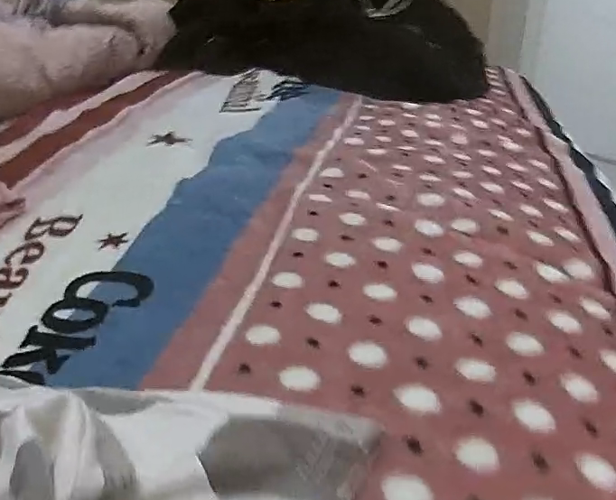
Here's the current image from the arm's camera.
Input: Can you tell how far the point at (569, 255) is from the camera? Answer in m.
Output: 0.400
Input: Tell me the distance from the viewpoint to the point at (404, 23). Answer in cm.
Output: 81.9
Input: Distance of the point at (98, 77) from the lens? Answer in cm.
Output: 94.6
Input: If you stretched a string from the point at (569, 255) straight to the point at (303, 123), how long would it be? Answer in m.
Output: 0.372
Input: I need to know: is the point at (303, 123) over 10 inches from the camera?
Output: yes
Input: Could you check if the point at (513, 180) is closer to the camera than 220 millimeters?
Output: no
